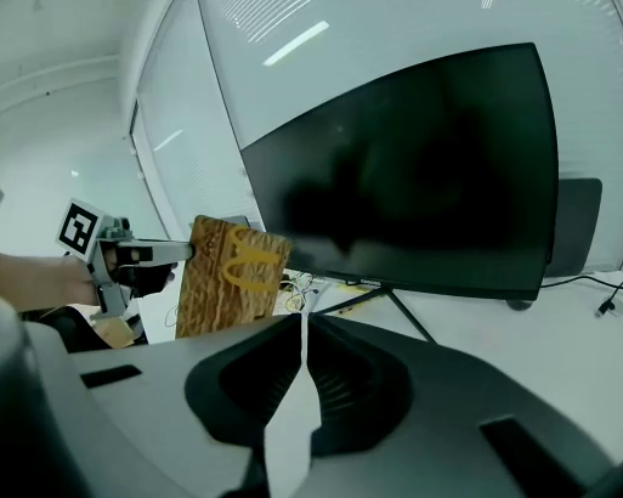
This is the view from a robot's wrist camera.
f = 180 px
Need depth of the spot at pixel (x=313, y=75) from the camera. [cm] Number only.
35.1
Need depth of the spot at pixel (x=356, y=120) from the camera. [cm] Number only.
23.1
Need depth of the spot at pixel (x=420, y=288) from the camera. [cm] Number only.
30.6
